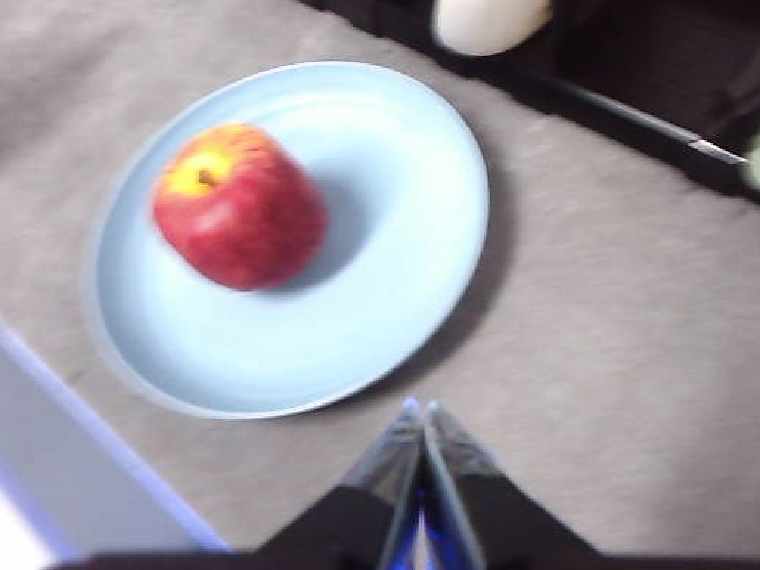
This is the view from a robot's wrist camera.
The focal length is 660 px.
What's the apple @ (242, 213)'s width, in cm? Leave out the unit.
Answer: 7
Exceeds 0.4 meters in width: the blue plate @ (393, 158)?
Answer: No
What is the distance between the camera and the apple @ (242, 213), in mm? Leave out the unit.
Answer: 280
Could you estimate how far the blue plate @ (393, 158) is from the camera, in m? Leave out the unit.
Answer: 0.35
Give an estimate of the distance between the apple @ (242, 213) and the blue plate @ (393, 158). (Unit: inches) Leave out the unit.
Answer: 4
